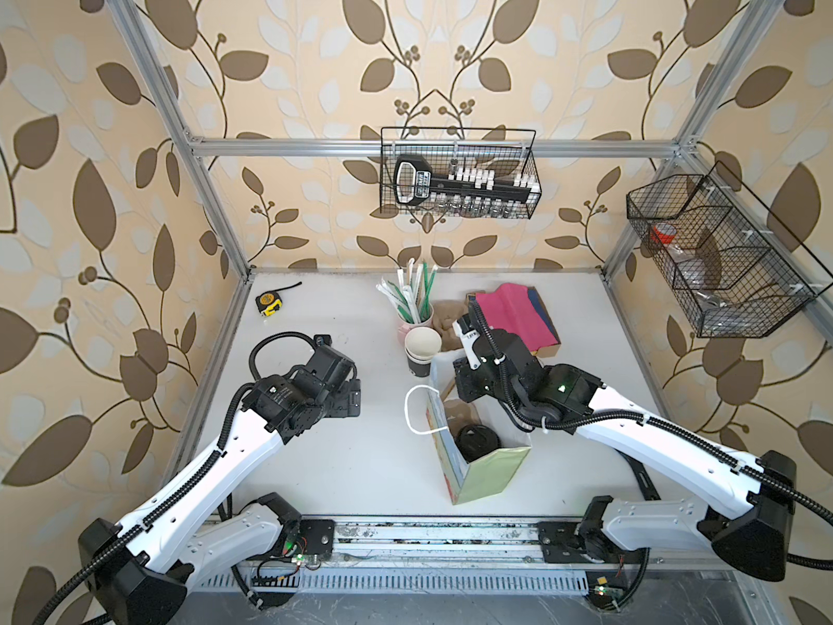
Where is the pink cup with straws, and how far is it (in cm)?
(413, 309), 89.1 cm
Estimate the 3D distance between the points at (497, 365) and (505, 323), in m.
0.539
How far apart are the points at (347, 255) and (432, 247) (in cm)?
27.2
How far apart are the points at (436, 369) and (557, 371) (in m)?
0.223
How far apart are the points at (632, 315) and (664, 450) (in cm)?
82.3
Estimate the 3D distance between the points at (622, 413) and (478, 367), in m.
0.187
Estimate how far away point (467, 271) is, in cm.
125.8
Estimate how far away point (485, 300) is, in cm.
109.5
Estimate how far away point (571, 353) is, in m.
1.024
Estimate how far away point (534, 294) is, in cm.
110.8
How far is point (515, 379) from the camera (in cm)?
53.0
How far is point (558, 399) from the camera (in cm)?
49.8
